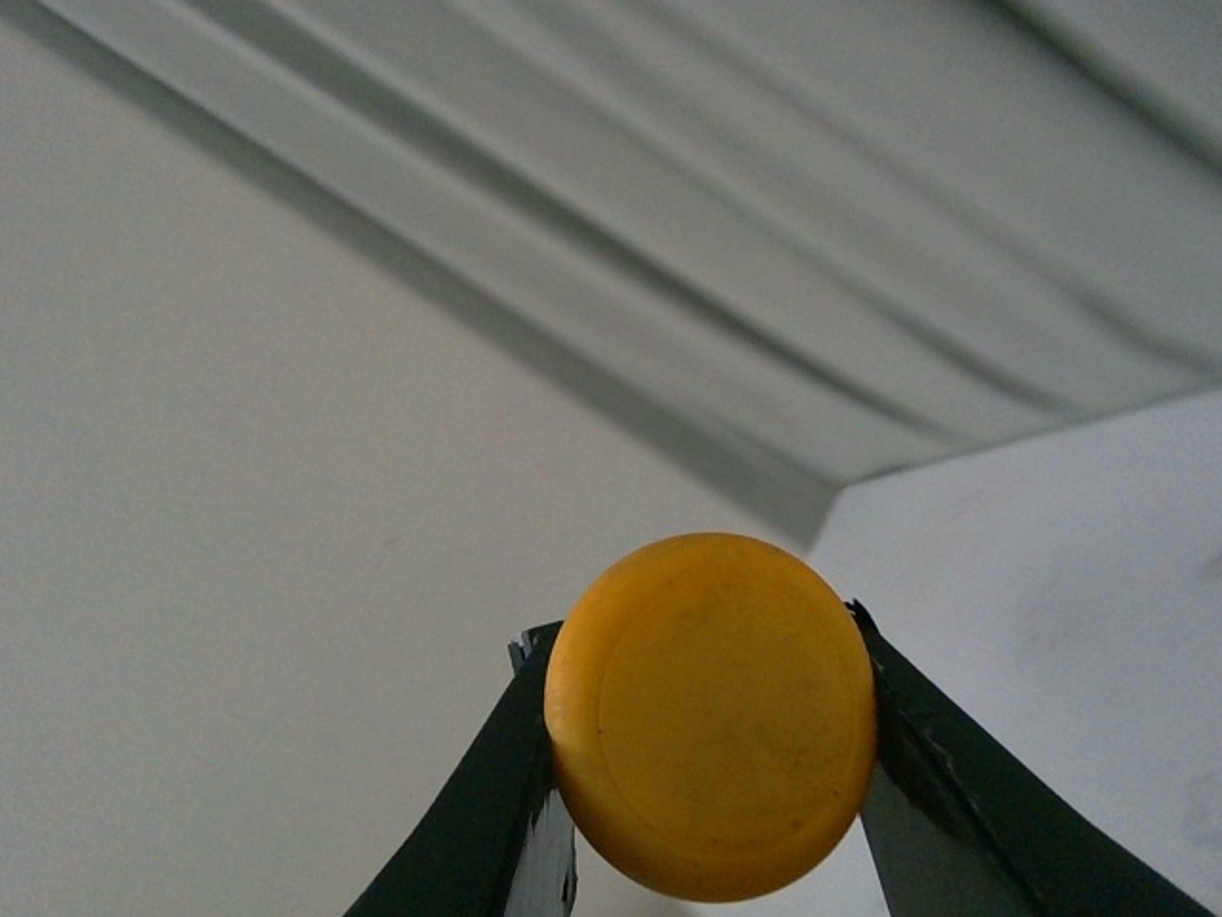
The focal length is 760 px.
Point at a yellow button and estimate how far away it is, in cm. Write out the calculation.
Location: (711, 696)
Endpoints: (548, 729), (873, 706)
Span in the image = sqrt((873 - 548)**2 + (729 - 706)**2) = 326 px
Physical span ~ 3.5 cm
Distance = focal length * physical span / span in the image = 760 * 3.5 / 326 = 8.2 cm
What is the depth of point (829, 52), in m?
0.36
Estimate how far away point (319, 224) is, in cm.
83.1
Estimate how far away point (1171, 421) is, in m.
0.50
